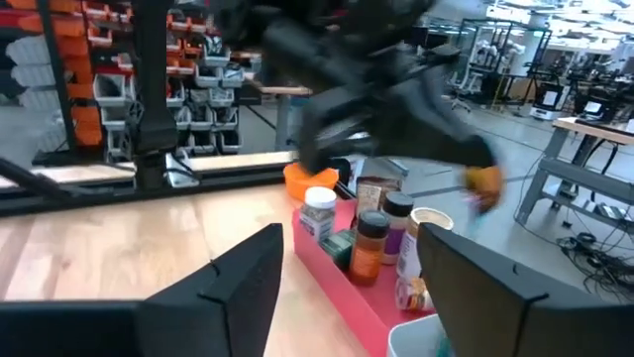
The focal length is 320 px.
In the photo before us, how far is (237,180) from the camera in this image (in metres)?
0.688

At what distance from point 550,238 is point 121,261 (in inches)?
109.56

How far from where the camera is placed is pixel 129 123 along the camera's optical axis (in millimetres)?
542

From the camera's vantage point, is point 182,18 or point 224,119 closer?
point 182,18

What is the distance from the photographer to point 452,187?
9.845ft

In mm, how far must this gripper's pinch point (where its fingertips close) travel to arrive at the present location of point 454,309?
39

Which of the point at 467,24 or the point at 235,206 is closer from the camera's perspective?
the point at 235,206

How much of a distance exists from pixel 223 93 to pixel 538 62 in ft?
17.233

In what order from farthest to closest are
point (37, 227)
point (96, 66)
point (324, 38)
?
point (96, 66), point (37, 227), point (324, 38)

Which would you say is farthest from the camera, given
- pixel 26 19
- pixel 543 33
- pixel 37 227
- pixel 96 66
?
pixel 543 33

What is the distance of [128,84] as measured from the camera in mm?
1955

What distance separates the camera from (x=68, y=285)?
0.405 m

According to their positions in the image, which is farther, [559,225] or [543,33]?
[543,33]

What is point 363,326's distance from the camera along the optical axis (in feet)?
1.194

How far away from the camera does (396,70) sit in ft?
0.766

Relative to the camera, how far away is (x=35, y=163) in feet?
7.400

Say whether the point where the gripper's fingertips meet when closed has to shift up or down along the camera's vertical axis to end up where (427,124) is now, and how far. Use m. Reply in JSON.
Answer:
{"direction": "up", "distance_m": 0.056}

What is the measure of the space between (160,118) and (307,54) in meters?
0.398

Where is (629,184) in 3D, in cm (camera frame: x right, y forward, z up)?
(190.7, 193.7, -2.9)

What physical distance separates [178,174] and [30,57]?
2.406 metres

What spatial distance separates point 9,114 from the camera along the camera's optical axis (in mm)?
3086

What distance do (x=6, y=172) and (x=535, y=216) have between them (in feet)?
10.357

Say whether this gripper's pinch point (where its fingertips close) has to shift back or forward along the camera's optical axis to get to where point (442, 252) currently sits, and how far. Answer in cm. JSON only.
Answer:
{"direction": "back", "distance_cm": 2.2}

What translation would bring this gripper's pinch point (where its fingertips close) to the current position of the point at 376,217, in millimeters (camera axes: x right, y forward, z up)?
(70, 333, -33)

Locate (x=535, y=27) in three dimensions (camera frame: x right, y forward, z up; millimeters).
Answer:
(3391, 4931, 2388)

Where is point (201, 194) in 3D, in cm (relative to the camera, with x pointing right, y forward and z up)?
(-23.8, 64.9, -3.0)

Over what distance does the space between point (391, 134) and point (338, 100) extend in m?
0.051
